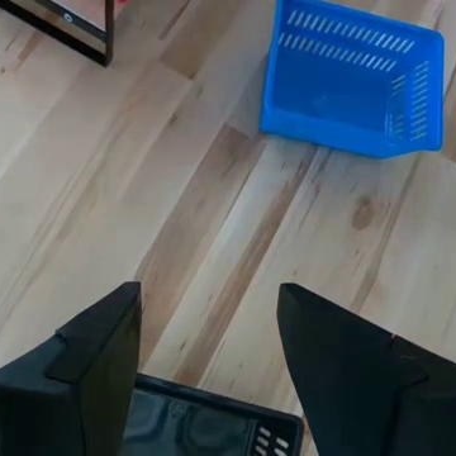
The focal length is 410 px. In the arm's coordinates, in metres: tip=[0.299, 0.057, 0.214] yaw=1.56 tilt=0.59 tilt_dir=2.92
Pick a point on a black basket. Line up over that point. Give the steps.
Black basket: pixel (190, 424)
Where the gripper would land: (155, 320)
Gap right in the picture ≈ 0.027 m
Gap up in the picture ≈ -0.080 m
Picture right, in the arm's axes = (cos(yaw), sin(yaw)) = (cos(1.56), sin(1.56)) = (0.011, 1.000)
Picture up, in the arm's axes = (-sin(yaw), cos(yaw)) = (-1.000, 0.011)
Move = gap right × picture right + gap up × picture up = 0.027 × (0.011, 1.000) + (-0.080) × (-1.000, 0.011) = (0.080, 0.026) m
Target = tip + move = (0.299, 0.057) + (0.080, 0.026) = (0.379, 0.083) m
Distance to move = √(0.080² + 0.026²) = 0.084 m
Already lined up (within 0.02 m)? 0.084 ≥ 0.02, so no
